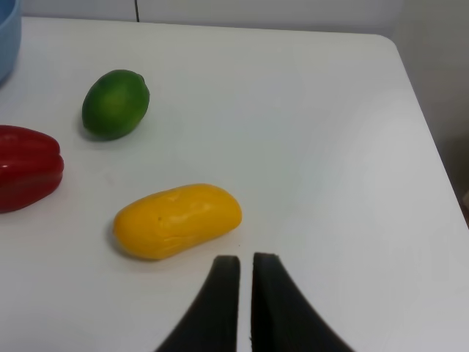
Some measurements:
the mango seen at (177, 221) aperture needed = 5.5 centimetres
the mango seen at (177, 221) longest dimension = 10.7 centimetres
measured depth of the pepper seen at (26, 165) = 38.9 centimetres
